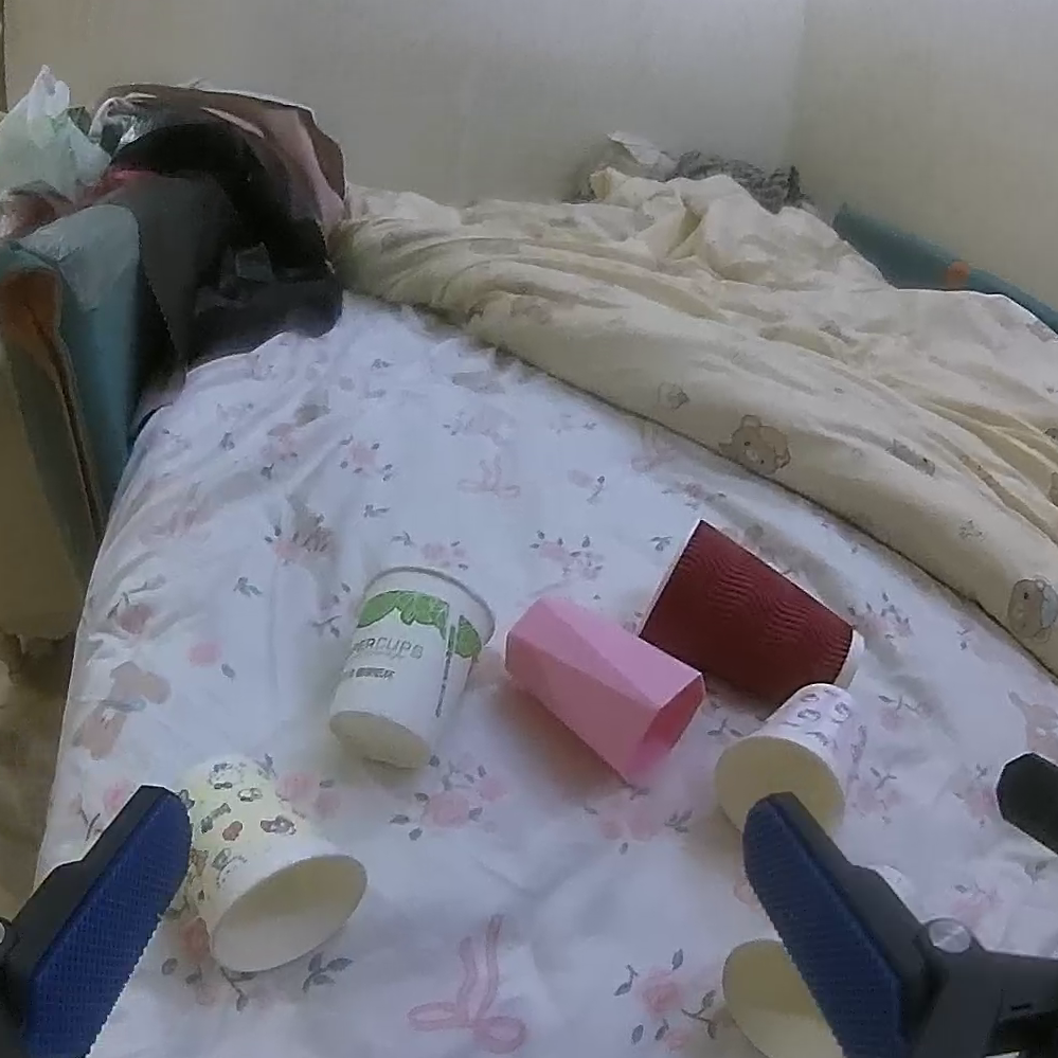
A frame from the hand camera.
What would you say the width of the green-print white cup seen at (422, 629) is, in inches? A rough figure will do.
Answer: I'd say 2 in.
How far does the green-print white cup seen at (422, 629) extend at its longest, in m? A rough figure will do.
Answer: Looks like 0.10 m.
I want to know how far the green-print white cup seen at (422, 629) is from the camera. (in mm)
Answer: The depth is 304 mm.
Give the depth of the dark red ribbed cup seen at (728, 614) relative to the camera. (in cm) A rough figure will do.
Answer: The camera is 34 cm from the dark red ribbed cup seen at (728, 614).
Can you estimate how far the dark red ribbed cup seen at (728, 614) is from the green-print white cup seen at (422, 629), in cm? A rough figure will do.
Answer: approx 17 cm
